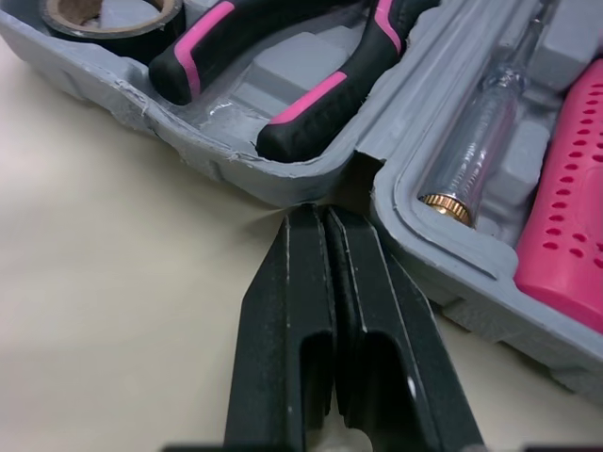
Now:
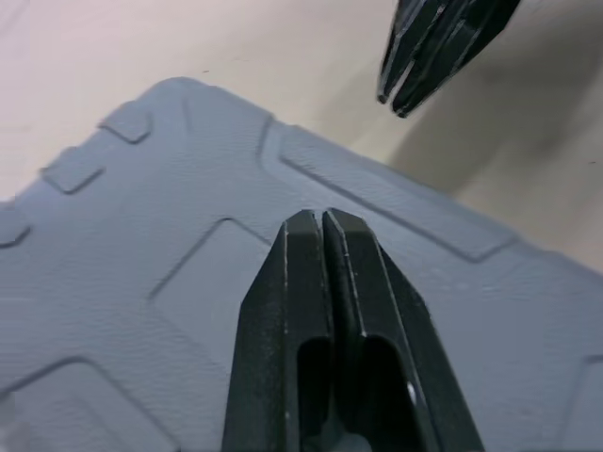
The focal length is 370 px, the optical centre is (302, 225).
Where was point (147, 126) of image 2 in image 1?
out of view
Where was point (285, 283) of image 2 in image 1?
on the gripper
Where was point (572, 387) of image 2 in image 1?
out of view
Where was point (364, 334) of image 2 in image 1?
on the gripper
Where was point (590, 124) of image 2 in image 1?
out of view
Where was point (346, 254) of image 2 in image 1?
on the gripper
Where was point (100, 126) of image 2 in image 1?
out of view
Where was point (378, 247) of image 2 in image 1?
on the gripper
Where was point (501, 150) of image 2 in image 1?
out of view
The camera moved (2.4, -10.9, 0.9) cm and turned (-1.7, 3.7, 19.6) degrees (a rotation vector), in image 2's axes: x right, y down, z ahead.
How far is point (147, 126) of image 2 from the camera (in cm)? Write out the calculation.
Match in image 1: out of view, so can't triangulate
Estimated depth ≈ 13.0 cm
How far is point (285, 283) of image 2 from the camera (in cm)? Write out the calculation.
Match in image 1: it moves with the camera, so can't triangulate
Estimated depth ≈ 6.4 cm
